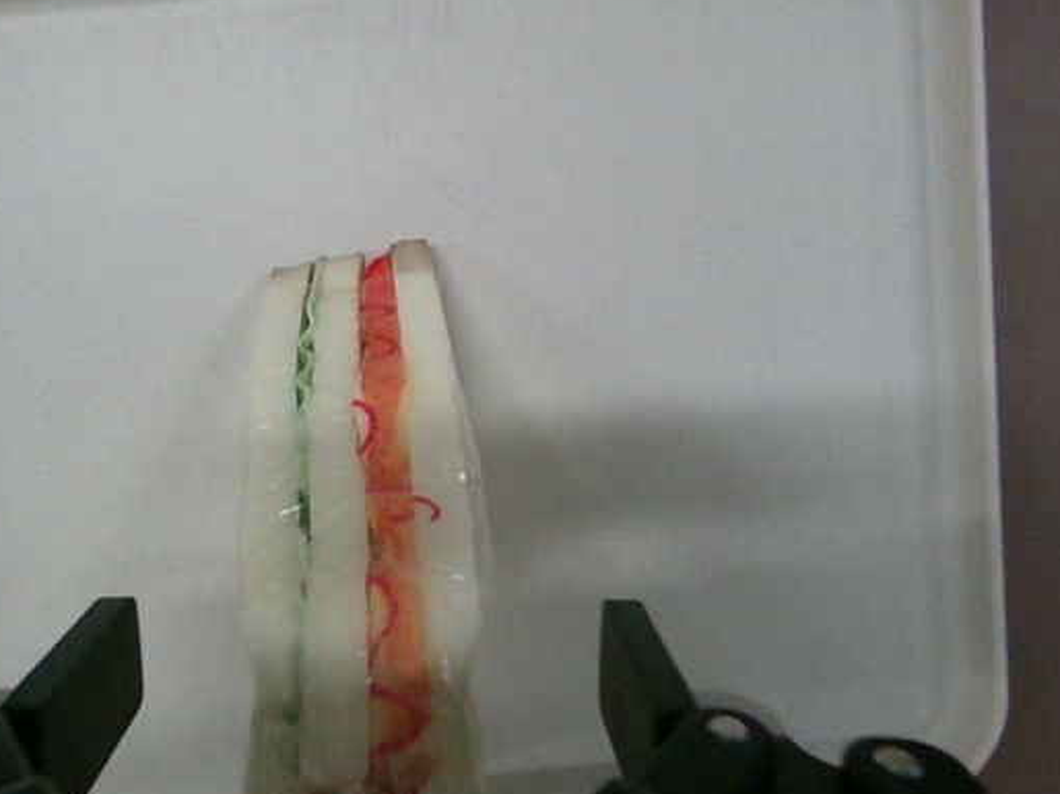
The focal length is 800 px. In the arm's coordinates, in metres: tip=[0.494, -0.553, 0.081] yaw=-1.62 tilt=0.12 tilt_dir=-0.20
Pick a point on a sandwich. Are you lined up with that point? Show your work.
Sandwich: pixel (357, 533)
Spot straight below the gripper: (377, 613)
Error right in the image: about -0.004 m
Error up in the image: about 0.018 m
Image right, in the arm's axes = (cos(yaw), sin(yaw)) = (cos(-1.62), sin(-1.62)) = (-0.049, -0.999)
Image up, in the arm's axes = (-sin(yaw), cos(yaw)) = (0.999, -0.049)
Move = error right * image right + error up * image up = -0.004 * (-0.049, -0.999) + 0.018 * (0.999, -0.049) = (0.018, 0.003) m
Goal = tip + move = (0.494, -0.553) + (0.018, 0.003) = (0.512, -0.550) m
Distance to move = sqrt(0.018^2 + 0.003^2) = 0.018 m
Lined up (within 0.02 m)? 0.018 < 0.02, so yes
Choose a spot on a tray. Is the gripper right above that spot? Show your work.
Tray: pixel (762, 163)
Spot straight below the gripper: (377, 613)
Error right in the image: about 0.109 m
Error up in the image: about 0.103 m
Image right, in the arm's axes = (cos(yaw), sin(yaw)) = (cos(-1.62), sin(-1.62)) = (-0.049, -0.999)
Image up, in the arm's axes = (-sin(yaw), cos(yaw)) = (0.999, -0.049)
Move = error right * image right + error up * image up = 0.109 * (-0.049, -0.999) + 0.103 * (0.999, -0.049) = (0.098, -0.114) m
Goal = tip + move = (0.494, -0.553) + (0.098, -0.114) = (0.592, -0.667) m
Distance to move = sqrt(0.098^2 + (-0.114)^2) = 0.150 m
Lined up (within 0.02 m)? 0.150 >= 0.02, so no
